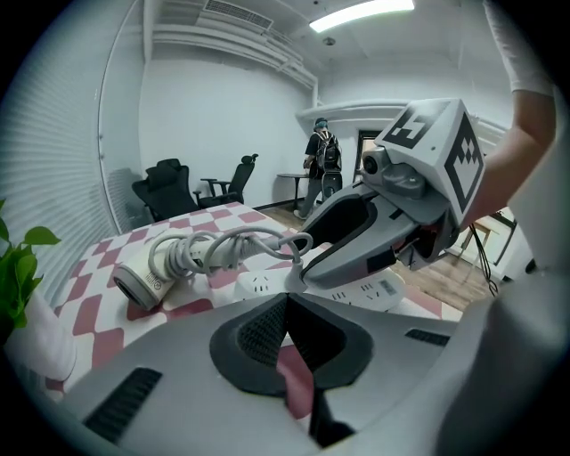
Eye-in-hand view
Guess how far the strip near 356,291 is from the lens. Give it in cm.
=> 14.0 cm
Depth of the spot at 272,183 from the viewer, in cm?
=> 263.7 cm
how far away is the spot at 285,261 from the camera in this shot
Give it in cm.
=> 23.3 cm
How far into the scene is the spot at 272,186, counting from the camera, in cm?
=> 268.9 cm
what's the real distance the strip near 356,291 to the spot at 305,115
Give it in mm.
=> 3198 mm
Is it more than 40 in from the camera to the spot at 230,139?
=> Yes
